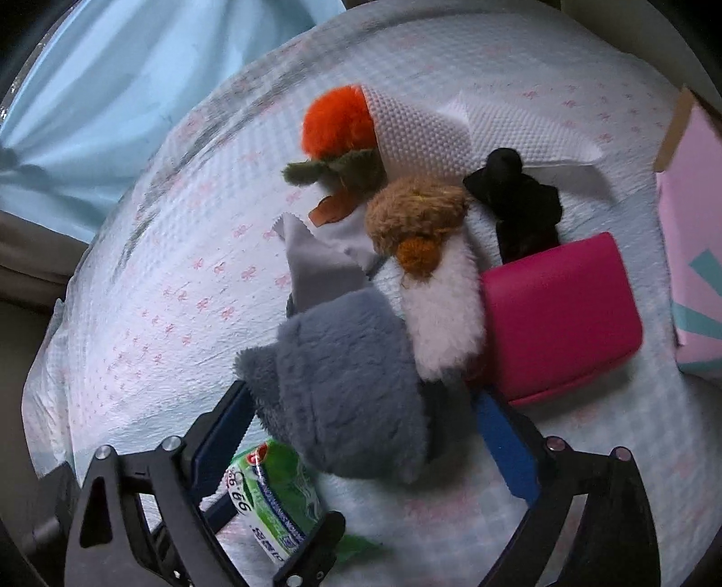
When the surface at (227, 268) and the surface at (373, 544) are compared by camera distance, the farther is the surface at (227, 268).
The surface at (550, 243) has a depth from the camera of 11.8 centimeters.
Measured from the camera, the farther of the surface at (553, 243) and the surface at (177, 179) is the surface at (177, 179).
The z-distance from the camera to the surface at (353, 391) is 10.0 centimeters.
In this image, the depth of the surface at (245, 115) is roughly 28.7 centimeters.
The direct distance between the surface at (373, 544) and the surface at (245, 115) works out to 46.3 centimeters.
